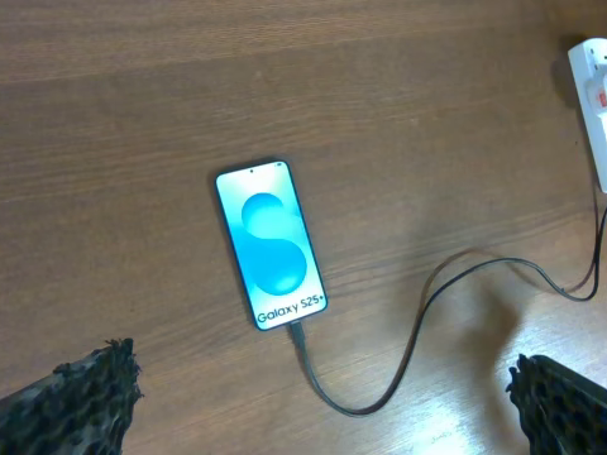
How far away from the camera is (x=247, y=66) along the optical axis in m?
0.425

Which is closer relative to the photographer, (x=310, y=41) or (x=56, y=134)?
(x=56, y=134)

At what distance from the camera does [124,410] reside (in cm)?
9.5

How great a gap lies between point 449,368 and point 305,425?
6.80 inches

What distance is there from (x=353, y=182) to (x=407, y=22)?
209mm

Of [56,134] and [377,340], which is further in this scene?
[377,340]

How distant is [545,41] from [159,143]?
50.6 centimetres

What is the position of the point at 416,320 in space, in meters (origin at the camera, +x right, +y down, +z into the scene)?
(0.126, 0.103, 0.447)

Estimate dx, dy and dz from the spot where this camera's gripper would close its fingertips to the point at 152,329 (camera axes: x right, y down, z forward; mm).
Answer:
(-143, 59, 289)

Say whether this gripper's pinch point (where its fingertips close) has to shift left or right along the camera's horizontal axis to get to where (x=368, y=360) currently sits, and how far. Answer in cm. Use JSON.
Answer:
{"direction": "right", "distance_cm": 6.4}

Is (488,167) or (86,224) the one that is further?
(488,167)

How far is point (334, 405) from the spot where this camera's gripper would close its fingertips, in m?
0.354

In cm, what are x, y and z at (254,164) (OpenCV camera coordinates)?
(-4.8, -6.3, 41.8)

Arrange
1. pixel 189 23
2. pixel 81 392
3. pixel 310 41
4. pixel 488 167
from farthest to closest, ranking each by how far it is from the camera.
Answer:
pixel 488 167, pixel 310 41, pixel 189 23, pixel 81 392

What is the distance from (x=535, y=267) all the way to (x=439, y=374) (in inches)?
7.24

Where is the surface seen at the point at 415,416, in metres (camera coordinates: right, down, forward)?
(0.122, 0.206, 0.437)

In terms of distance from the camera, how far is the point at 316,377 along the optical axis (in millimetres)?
416

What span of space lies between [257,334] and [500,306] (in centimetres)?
28.9

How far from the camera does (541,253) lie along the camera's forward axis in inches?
19.50

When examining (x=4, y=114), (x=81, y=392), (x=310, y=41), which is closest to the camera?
(x=81, y=392)

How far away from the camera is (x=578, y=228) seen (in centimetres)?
51.3

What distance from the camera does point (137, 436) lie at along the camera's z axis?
37.4cm

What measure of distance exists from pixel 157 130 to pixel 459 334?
1.270 feet

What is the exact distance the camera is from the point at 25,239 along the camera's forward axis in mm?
367

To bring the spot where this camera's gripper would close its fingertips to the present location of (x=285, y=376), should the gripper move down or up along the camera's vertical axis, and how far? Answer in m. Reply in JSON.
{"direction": "down", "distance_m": 0.113}

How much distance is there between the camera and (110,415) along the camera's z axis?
8.9cm

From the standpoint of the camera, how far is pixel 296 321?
41.4cm
